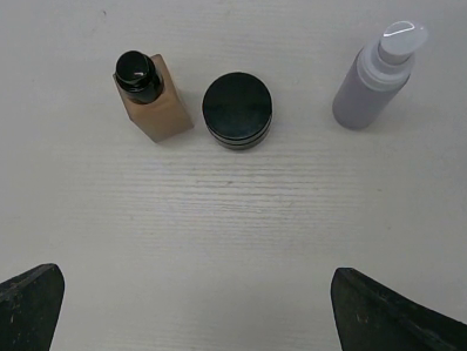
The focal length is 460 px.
Query: Which side of the tan bottle at (155, 98), left or right from the camera's view, is nearer to the loose compact for a hand to reach in?
Result: right
Query: In the camera image, which one lacks the other on its right side: the loose compact or the tan bottle at (155, 98)?
Result: the loose compact
